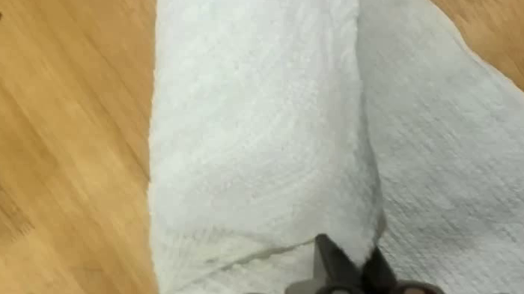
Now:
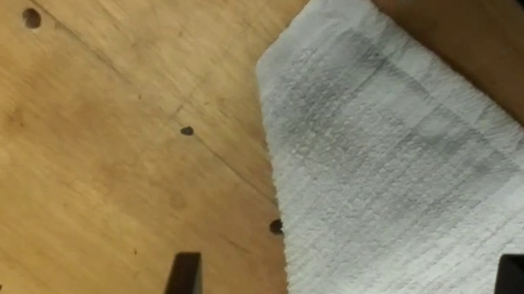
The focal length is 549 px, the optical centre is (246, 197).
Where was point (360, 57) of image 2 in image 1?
out of view
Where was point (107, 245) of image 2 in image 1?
out of view
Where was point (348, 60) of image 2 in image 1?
out of view
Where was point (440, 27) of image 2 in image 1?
out of view
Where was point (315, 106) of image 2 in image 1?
out of view
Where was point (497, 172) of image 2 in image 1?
out of view
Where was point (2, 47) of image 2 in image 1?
out of view
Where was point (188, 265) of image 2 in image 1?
on the gripper
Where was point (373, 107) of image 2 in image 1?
out of view
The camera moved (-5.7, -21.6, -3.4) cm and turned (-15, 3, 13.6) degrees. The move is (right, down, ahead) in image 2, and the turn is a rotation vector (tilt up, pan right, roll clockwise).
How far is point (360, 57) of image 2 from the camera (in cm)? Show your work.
Match in image 1: out of view, so can't triangulate
Depth by eye ≈ 24.8 cm
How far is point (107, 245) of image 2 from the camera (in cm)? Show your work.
Match in image 1: out of view, so can't triangulate
Depth by eye ≈ 31.6 cm
